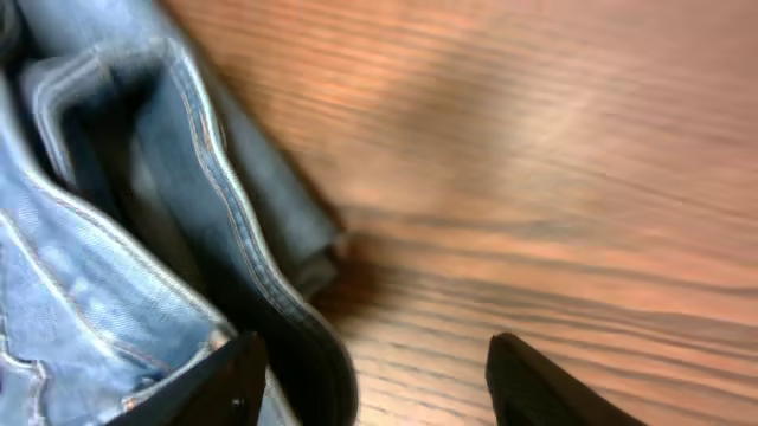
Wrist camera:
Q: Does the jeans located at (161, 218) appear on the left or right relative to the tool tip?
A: left
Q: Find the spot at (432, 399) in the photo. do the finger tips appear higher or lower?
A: higher
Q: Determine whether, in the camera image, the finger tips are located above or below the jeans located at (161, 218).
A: below
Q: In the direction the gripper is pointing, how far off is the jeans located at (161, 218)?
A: 5.0 centimeters
